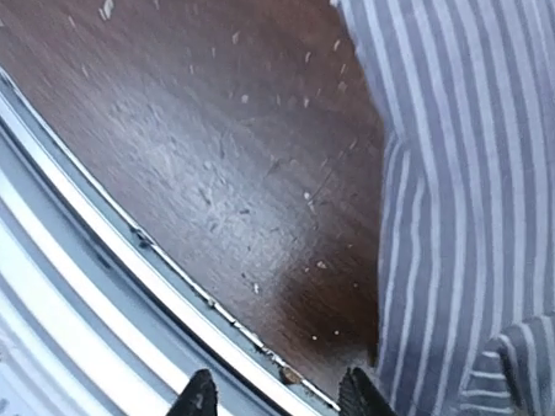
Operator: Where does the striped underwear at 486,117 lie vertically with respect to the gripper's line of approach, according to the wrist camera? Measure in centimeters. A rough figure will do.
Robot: up 6 cm
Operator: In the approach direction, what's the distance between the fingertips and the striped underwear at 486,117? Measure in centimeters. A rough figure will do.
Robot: 4 cm
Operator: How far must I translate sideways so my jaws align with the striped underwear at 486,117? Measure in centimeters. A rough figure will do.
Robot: right 6 cm
